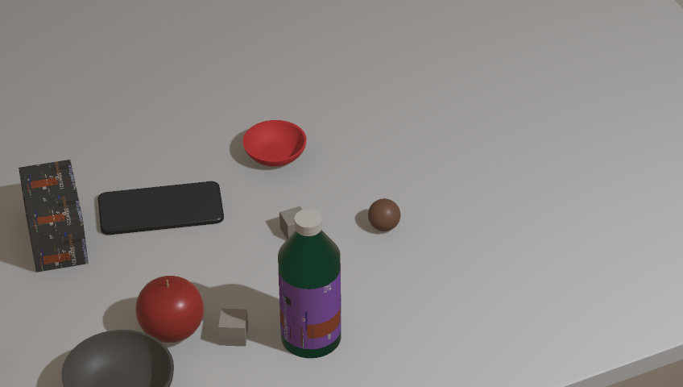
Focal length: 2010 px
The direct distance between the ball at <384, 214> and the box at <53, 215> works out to 0.39 m.
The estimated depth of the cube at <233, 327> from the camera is 2.28 m.
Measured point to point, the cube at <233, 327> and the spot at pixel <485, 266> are 0.32 m apart.
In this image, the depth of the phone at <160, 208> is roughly 2.46 m.
